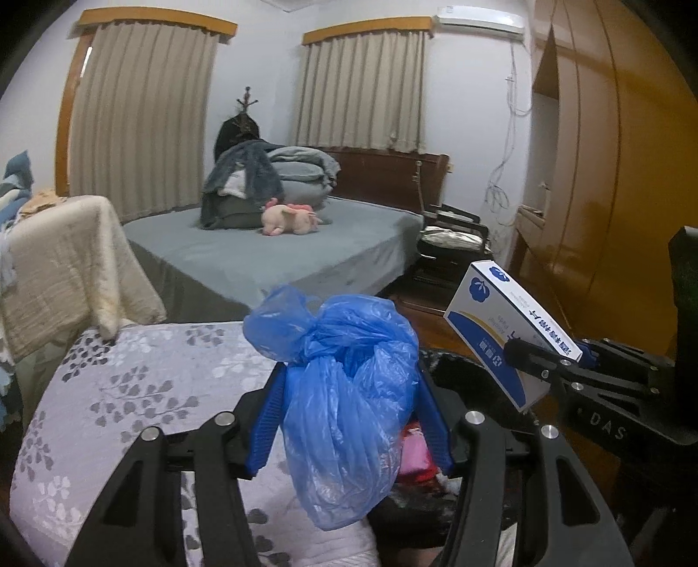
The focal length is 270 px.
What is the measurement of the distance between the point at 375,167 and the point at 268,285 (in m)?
2.052

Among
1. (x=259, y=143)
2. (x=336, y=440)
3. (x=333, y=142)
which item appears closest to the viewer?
(x=336, y=440)

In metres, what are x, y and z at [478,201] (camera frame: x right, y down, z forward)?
(1.165, -0.862, 2.092)

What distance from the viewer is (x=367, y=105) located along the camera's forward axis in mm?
2138

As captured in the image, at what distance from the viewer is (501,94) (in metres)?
1.589

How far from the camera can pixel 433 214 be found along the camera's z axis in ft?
4.664

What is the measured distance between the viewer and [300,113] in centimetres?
247.5

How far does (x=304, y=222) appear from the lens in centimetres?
131.3

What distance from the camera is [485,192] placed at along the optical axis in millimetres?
2029

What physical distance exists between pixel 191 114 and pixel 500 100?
293.4cm

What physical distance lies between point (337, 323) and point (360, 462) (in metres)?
0.061

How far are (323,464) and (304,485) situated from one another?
1.3 centimetres

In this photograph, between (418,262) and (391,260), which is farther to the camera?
(418,262)

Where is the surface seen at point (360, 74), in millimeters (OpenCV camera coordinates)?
(121, -2258, 2009)

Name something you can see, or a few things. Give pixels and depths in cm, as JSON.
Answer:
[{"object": "knotted thin bag", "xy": [349, 384], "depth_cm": 9.9}]

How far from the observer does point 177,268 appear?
922 mm

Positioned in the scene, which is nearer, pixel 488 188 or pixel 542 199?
pixel 542 199

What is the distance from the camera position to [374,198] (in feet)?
8.148
